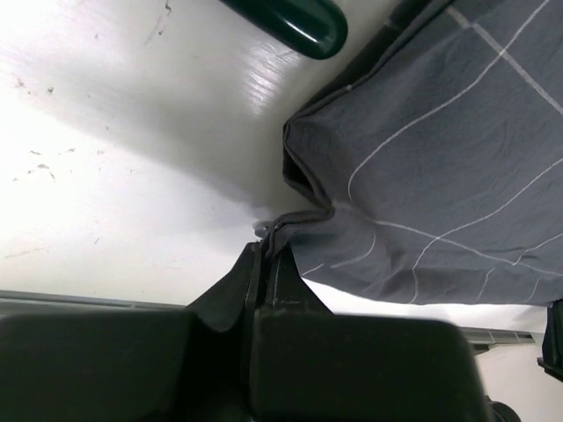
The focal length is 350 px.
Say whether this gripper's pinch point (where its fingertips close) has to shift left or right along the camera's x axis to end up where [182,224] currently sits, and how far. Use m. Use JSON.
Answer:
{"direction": "left", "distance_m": 0.039}

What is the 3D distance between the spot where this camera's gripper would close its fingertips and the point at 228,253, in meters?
0.04

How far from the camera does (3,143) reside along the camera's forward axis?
106 mm

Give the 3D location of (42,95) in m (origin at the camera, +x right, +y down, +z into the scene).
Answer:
(-0.067, -0.033, 0.096)

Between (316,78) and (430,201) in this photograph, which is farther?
(430,201)

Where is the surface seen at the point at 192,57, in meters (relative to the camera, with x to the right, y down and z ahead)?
(-0.025, -0.044, 0.096)

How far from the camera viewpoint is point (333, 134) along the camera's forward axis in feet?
0.42

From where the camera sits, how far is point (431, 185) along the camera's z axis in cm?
16.5

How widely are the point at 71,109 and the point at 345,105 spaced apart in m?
0.09

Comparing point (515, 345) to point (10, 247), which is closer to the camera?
point (10, 247)

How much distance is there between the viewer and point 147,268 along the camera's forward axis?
18.2 cm

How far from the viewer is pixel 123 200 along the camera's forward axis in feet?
0.45

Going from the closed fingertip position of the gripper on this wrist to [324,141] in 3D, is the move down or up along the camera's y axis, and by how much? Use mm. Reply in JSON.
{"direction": "up", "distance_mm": 44}

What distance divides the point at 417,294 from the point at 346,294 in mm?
54

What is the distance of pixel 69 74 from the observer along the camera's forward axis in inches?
3.66

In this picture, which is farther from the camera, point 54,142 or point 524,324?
point 524,324

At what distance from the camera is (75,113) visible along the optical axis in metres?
0.10

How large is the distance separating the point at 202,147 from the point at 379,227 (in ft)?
0.35

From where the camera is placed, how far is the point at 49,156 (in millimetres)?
113

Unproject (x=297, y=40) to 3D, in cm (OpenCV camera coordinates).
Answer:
(0.4, -4.6, 9.1)

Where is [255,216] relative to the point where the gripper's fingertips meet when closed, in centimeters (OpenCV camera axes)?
(-0.6, -1.5, 1.4)

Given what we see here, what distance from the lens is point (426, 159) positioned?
5.88 inches

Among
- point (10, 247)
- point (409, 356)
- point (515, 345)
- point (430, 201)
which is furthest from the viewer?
point (515, 345)

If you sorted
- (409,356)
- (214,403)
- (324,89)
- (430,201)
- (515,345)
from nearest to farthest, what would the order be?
(409,356) → (214,403) → (324,89) → (430,201) → (515,345)

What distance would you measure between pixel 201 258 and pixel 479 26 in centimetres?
15.3

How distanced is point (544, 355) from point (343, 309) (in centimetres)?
31.6

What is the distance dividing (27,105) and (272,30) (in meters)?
0.07
